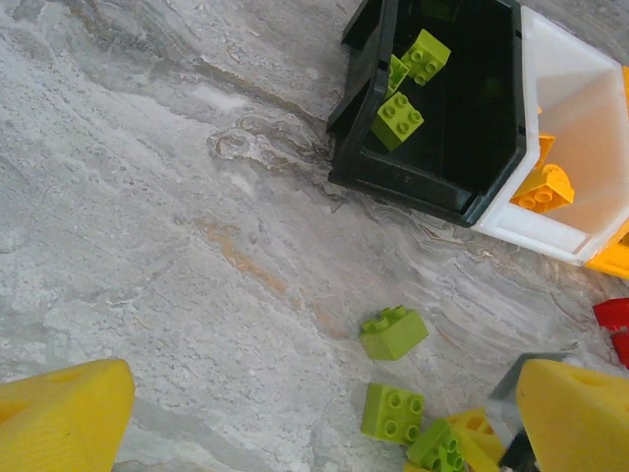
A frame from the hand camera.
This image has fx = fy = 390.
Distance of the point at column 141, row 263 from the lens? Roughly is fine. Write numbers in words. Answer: twenty-two centimetres
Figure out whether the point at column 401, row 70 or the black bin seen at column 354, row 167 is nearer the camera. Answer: the black bin seen at column 354, row 167
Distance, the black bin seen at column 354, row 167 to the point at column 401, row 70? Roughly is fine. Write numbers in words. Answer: twelve centimetres
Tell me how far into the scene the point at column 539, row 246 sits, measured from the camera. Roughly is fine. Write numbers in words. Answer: thirty-one centimetres
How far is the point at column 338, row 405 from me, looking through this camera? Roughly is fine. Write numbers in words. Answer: twenty-five centimetres
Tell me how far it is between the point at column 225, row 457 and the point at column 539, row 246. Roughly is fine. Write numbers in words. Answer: twenty-eight centimetres
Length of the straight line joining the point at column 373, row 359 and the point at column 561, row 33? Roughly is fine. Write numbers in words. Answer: thirty-one centimetres
